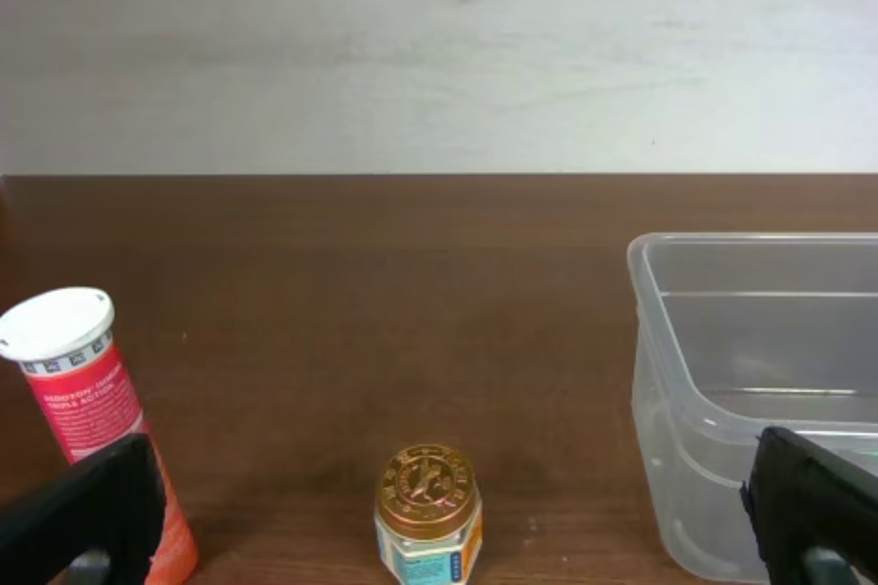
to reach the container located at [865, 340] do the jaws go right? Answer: yes
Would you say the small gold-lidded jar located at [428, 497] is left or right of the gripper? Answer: left
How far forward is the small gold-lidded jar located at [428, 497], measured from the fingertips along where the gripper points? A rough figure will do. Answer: around 10 centimeters
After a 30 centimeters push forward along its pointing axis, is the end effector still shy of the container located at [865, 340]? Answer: no
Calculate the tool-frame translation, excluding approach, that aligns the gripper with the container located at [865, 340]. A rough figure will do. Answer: 21 centimeters right / 11 centimeters down
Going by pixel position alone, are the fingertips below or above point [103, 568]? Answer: above
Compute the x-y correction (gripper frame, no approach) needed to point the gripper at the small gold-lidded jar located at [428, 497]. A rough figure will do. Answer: 1 centimeter left / 12 centimeters down
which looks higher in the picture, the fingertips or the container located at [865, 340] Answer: the container located at [865, 340]
